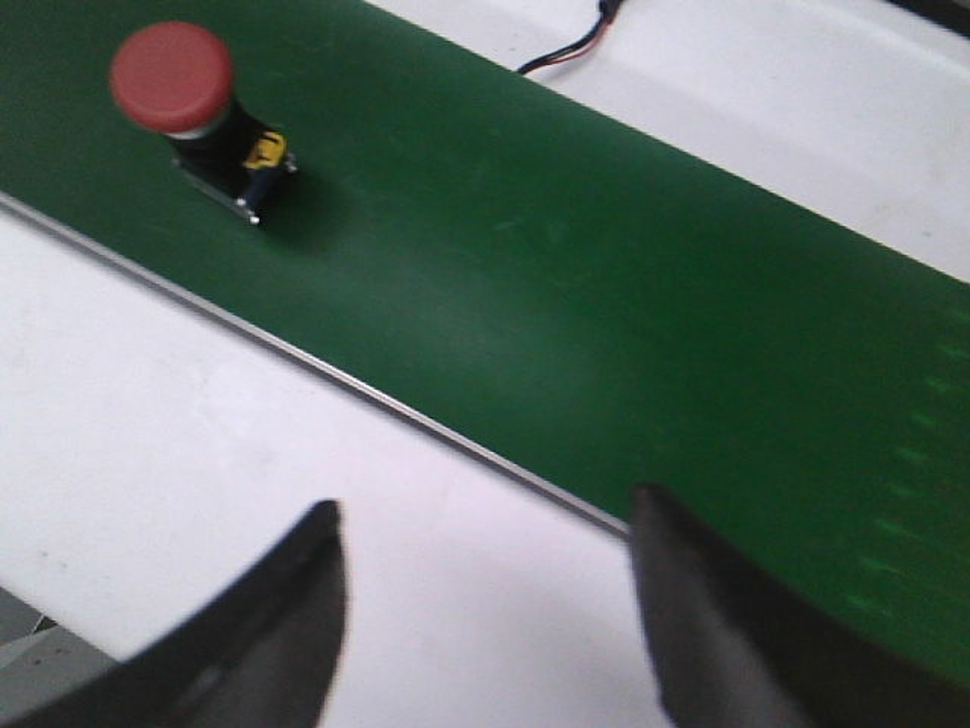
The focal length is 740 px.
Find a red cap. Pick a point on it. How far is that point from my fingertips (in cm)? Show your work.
Where the fingertips would meet: pixel (499, 551), depth ≈ 11.7 cm
Red cap: pixel (173, 67), depth ≈ 23.7 cm
Ahead = object depth − fingertip depth = 23.7 − 11.7 = 12.0 cm
Right of the fingertips ≈ -10.0 cm
Down from the fingertips ≈ -12.0 cm
Distance = √(ahead² + right² + down²) = √(12.0² + (-10.0)² + (-12.0)²) = 19.7 cm
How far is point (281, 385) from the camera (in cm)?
35.8
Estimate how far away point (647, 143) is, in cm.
30.9
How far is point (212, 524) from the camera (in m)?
0.343
